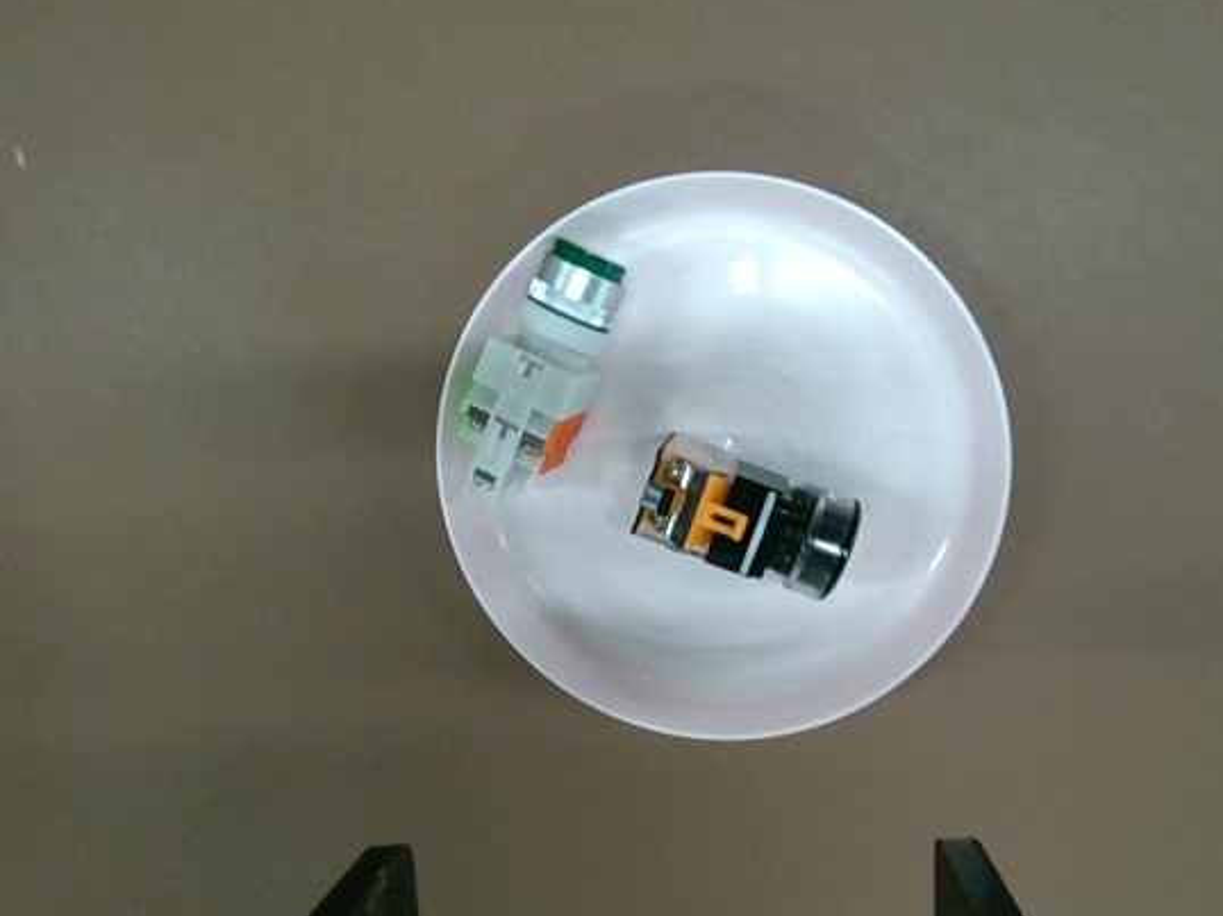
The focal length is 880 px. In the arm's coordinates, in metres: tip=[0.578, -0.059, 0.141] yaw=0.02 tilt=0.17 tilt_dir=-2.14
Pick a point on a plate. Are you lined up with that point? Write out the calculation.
Plate: at (789, 335)
Spot straight below the gripper: (736, 600)
Offset right in the image ≈ 0.018 m
Offset up in the image ≈ 0.091 m
Image right, in the arm's axes = (cos(yaw), sin(yaw)) = (cos(0.02), sin(0.02)) = (1.000, 0.020)
Image up, in the arm's axes = (-sin(yaw), cos(yaw)) = (-0.020, 1.000)
Move = offset right × image right + offset up × image up = 0.018 × (1.000, 0.020) + 0.091 × (-0.020, 1.000) = (0.016, 0.091) m
New position = tip + move = (0.578, -0.059) + (0.016, 0.091) = (0.594, 0.032) m
Length of the move = √(0.016² + 0.091²) = 0.092 m
Lined up (within 0.02 m)? 0.092 ≥ 0.02, so no
